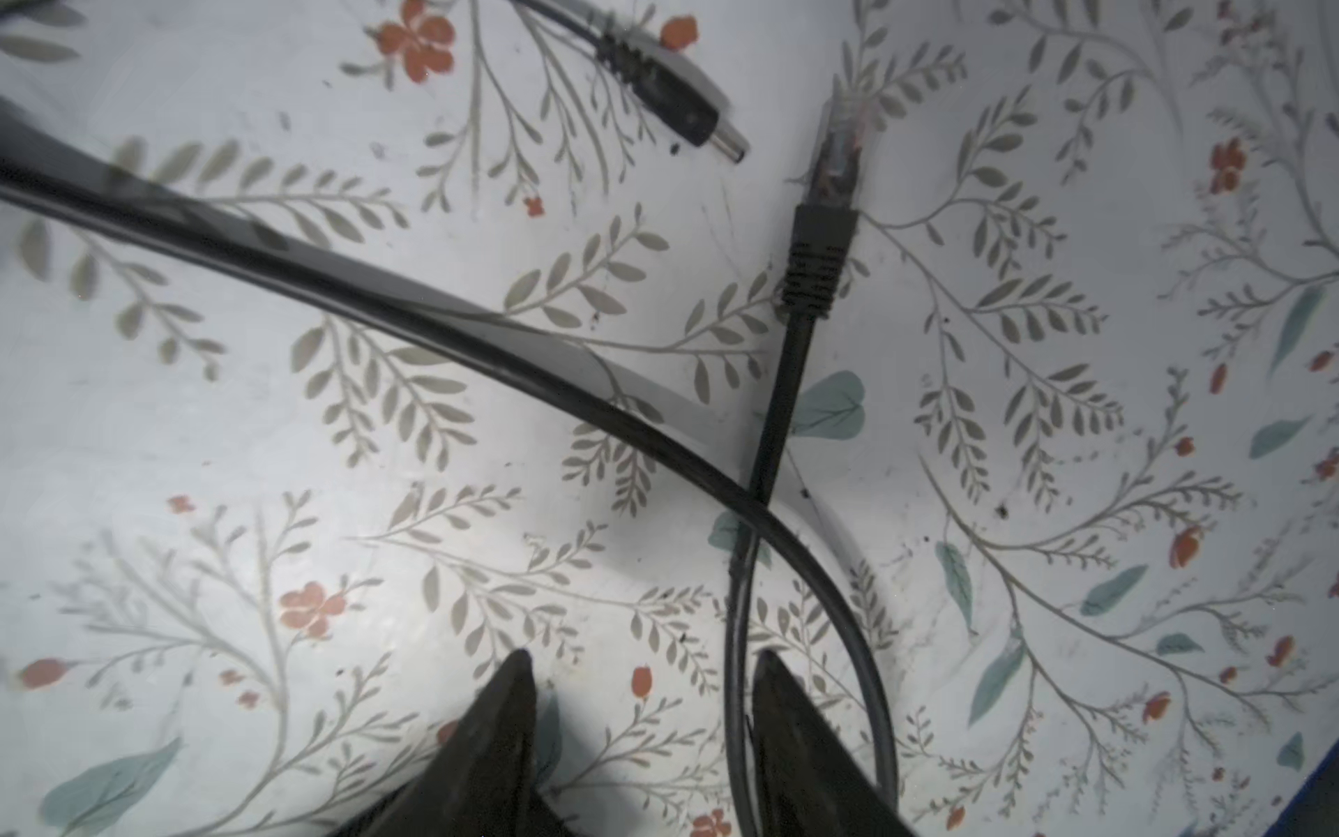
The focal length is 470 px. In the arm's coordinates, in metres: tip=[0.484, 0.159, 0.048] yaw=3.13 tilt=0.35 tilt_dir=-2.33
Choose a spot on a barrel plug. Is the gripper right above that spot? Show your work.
Barrel plug: at (695, 123)
Where the gripper would land: (612, 585)
Offset right in the image ≈ 0.018 m
Offset up in the image ≈ 0.102 m
Image right, in the arm's axes = (cos(yaw), sin(yaw)) = (cos(3.13), sin(3.13)) = (-1.000, 0.012)
Image up, in the arm's axes = (-sin(yaw), cos(yaw)) = (-0.012, -1.000)
Move = offset right · image right + offset up · image up = 0.018 · (-1.000, 0.012) + 0.102 · (-0.012, -1.000) = (-0.019, -0.102) m
New position = tip + move = (0.484, 0.159) + (-0.019, -0.102) = (0.465, 0.057) m
Distance to move = √((-0.019)² + (-0.102)²) = 0.104 m
Lined up (within 0.02 m)? 0.104 ≥ 0.02, so no
